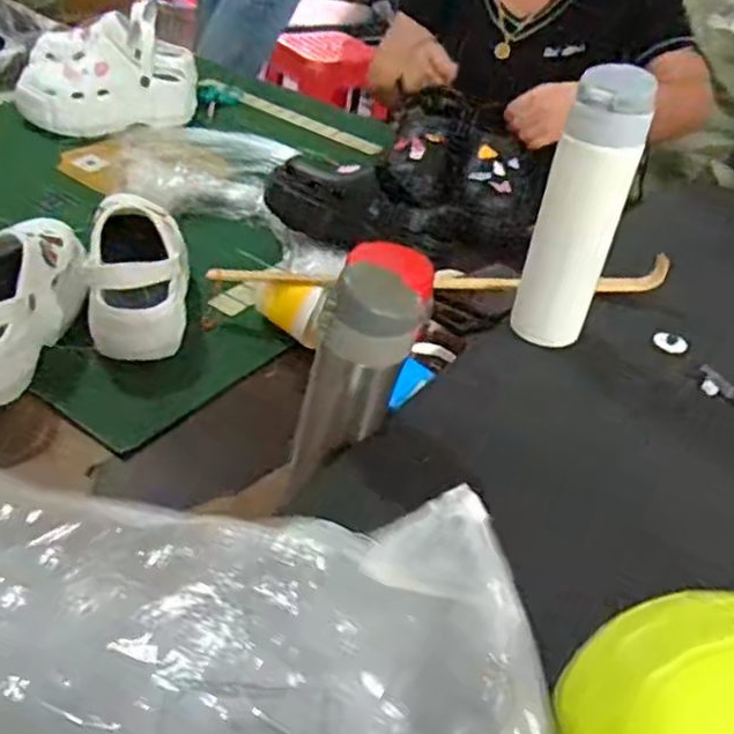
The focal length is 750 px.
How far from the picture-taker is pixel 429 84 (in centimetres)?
117.8

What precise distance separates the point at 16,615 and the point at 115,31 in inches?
42.19

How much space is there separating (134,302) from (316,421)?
0.871 ft

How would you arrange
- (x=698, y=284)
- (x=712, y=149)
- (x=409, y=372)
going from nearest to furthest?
(x=409, y=372) → (x=698, y=284) → (x=712, y=149)

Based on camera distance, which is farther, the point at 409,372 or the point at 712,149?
the point at 712,149

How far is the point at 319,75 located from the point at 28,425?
1971 millimetres

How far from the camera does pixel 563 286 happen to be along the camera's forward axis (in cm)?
67.0

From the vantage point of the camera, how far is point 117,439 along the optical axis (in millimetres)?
649

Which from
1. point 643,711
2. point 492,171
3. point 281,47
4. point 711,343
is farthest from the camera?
point 281,47

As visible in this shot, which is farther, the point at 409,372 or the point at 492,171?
the point at 492,171

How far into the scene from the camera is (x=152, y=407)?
0.698 meters

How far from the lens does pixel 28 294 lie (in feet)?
2.203

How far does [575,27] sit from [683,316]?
0.713 meters

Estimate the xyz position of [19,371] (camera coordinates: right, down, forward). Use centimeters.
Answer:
(-31.8, 0.5, 67.0)

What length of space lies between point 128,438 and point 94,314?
14.5cm

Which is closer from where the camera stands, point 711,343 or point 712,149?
point 711,343

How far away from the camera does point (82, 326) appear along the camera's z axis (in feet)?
2.510

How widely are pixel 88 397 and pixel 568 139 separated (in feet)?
1.534

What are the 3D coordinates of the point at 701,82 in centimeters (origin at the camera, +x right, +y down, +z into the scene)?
(52.2, -44.4, 125.1)

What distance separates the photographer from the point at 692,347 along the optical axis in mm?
725

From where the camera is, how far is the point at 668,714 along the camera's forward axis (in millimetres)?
264

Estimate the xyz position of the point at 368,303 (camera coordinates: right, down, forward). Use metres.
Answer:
(0.000, -0.041, 0.505)

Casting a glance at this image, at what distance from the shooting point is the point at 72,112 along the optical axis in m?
1.104
